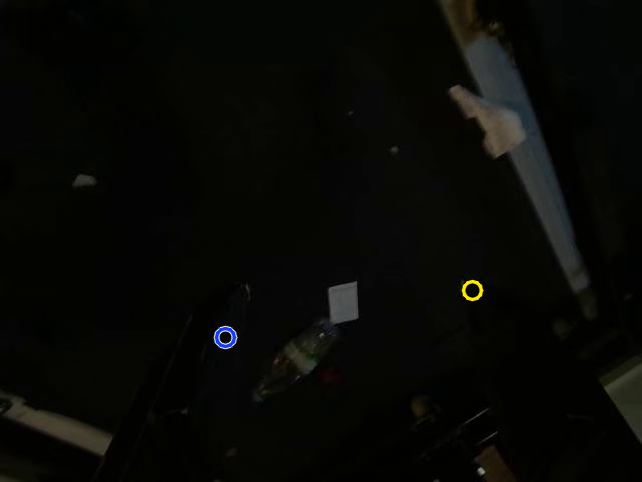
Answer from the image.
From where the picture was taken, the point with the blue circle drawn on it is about 87 mm away.
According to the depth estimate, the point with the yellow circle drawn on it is 102 mm from the camera.
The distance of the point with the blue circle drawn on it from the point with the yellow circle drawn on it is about 61 mm.
